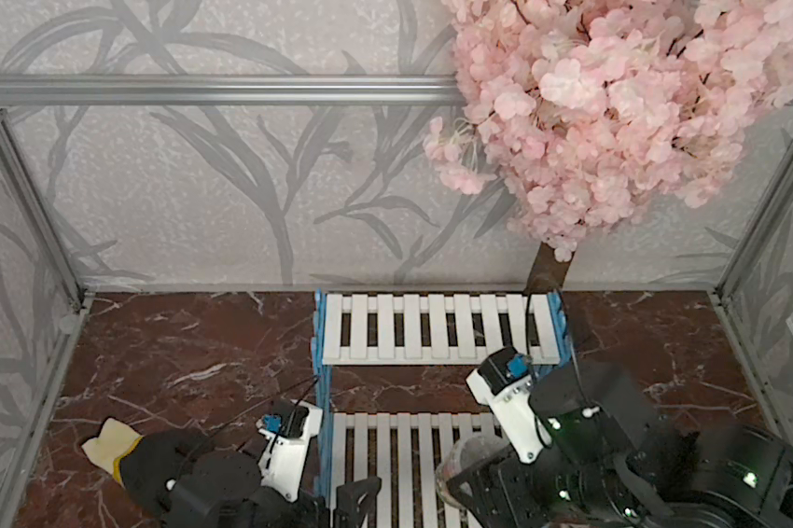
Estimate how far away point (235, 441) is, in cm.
103.4
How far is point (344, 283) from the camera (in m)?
1.24
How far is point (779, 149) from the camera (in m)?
1.06
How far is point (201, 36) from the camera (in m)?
0.92
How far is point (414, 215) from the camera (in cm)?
116.1
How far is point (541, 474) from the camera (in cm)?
55.1
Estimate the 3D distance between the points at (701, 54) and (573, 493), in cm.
49.4
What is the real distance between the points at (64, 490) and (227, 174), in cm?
53.4
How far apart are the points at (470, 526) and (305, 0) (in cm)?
72.6
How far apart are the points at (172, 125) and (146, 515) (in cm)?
57.0
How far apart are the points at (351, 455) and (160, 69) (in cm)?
60.6
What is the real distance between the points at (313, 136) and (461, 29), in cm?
32.7
